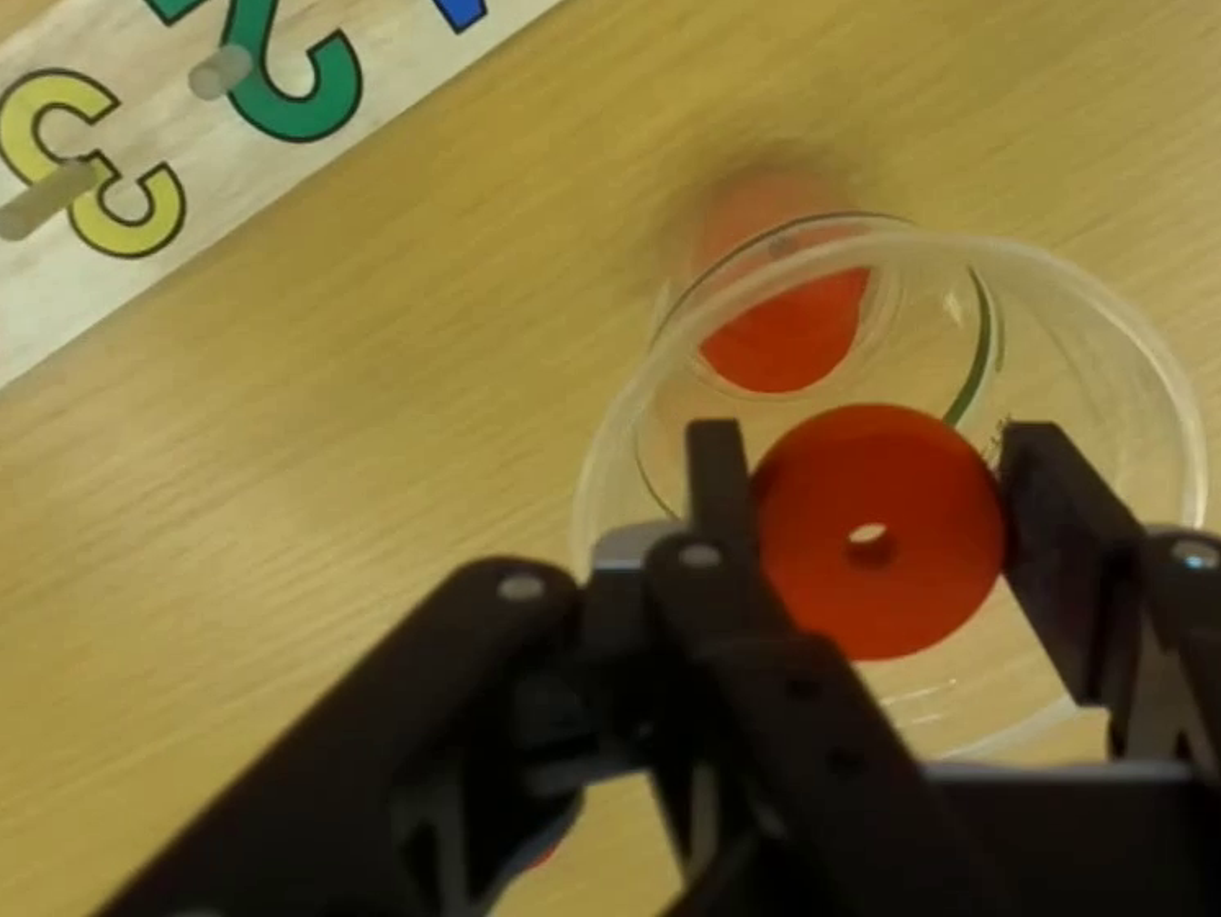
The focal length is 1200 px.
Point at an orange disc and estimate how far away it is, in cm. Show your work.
Position in the image: (869, 485)
Endpoints: (823, 413), (937, 642)
Size in the image = sqrt((937 - 823)^2 + (642 - 413)^2) = 256 px
Physical size ≈ 3.6 cm
Depth = focal length * physical size / size in the image = 1200 * 3.6 / 256 = 16.9 cm
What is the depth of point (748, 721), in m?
0.093
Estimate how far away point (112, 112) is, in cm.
23.9
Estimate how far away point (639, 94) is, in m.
0.257
